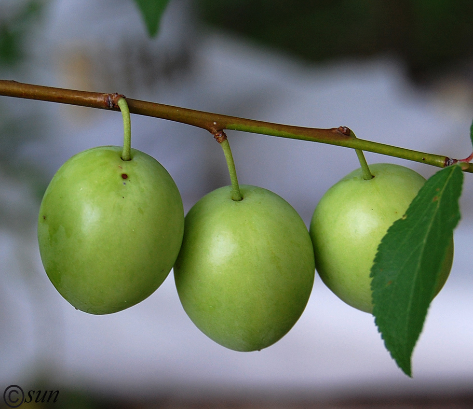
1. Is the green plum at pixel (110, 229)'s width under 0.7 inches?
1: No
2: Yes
1
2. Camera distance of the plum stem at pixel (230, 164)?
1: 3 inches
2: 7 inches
2
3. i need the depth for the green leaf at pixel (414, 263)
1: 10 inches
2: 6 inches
2
